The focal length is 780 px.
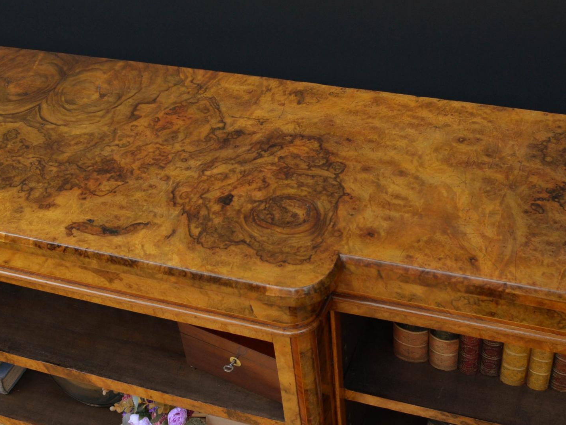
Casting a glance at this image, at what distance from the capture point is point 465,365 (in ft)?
4.73

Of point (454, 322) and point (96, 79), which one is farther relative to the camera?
point (96, 79)

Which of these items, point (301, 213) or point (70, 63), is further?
point (70, 63)

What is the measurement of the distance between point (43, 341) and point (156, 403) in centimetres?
28

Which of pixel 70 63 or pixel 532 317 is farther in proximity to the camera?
pixel 70 63

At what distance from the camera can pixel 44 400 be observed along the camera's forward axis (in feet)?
6.20

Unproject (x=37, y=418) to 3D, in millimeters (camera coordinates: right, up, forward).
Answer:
(-580, -485, 1844)

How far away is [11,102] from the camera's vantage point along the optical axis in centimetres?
156

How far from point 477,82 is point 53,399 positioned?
48.4 inches

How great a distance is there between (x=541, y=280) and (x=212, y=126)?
25.6 inches

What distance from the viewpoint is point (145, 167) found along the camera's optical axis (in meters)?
1.37

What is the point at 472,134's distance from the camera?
1364mm

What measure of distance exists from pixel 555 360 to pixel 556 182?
33 centimetres

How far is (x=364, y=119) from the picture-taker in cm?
142

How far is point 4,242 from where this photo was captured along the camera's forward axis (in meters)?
1.27

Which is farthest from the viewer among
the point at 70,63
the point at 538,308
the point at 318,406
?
the point at 70,63

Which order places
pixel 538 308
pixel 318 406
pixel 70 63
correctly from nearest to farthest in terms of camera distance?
1. pixel 538 308
2. pixel 318 406
3. pixel 70 63

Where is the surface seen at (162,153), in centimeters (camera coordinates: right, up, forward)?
(-22, 11, 140)

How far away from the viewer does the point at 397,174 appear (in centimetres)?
130

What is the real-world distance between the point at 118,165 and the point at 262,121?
28cm

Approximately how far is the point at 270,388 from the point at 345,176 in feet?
1.45

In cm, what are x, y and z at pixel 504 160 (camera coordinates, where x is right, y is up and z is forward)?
(37, 9, 131)

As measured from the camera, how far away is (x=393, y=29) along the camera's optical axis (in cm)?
161
